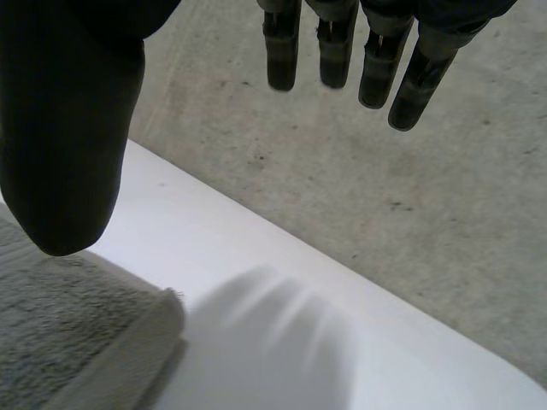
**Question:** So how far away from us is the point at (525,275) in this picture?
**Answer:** It's 15.9 in away.

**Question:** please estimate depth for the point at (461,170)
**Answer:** Its depth is about 16.6 in.

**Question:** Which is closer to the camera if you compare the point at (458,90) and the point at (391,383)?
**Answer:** The point at (391,383) is nearer.

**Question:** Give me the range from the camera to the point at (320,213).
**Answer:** Around 18.9 in.

